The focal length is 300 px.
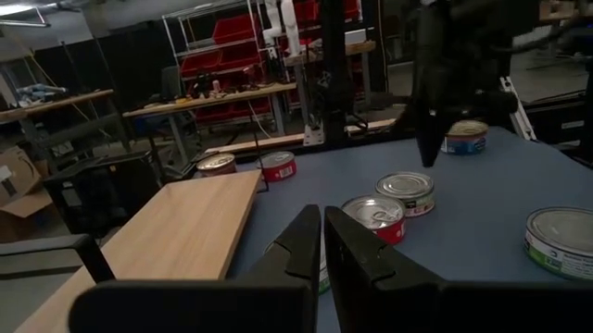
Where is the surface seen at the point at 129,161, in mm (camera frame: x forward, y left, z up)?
(2141, 1213, 56)

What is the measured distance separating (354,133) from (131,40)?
411.9 centimetres

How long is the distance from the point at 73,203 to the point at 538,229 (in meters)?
2.60

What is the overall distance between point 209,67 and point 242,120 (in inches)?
26.30

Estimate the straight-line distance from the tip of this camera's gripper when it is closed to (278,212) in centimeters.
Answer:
39.3

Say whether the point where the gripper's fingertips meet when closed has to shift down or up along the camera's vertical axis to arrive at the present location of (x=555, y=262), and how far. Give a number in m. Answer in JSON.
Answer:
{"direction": "down", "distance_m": 0.069}

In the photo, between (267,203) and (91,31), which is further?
(91,31)

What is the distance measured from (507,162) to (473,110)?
188 millimetres

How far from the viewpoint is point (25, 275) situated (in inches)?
74.00

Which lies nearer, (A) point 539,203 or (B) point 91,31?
(A) point 539,203

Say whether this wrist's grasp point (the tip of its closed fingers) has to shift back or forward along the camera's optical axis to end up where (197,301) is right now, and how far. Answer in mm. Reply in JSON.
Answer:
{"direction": "back", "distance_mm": 74}

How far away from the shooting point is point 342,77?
0.64 m

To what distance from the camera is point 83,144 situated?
132.63 inches

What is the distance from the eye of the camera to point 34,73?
3.94m

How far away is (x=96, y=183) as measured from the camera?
2.14 metres

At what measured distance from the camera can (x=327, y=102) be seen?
0.66 meters

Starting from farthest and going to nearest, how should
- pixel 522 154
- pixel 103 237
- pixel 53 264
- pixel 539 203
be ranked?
1. pixel 103 237
2. pixel 53 264
3. pixel 522 154
4. pixel 539 203

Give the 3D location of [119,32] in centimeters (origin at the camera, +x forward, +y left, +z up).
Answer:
(386.3, 231.8, 177.5)

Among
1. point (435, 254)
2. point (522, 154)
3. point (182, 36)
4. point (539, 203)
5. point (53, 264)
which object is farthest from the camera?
point (182, 36)

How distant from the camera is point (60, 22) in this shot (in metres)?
4.05

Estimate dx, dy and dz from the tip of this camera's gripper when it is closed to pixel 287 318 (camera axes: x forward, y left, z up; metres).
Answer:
(-0.073, 0.011, 0.001)

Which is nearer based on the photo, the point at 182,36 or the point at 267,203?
the point at 267,203

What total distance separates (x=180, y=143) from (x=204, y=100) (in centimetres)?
69.4

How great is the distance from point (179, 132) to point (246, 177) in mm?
3033

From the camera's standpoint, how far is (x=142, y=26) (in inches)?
149.61

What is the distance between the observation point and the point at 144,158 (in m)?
2.17

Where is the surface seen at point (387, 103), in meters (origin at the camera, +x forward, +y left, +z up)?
(0.406, -0.121, 0.090)
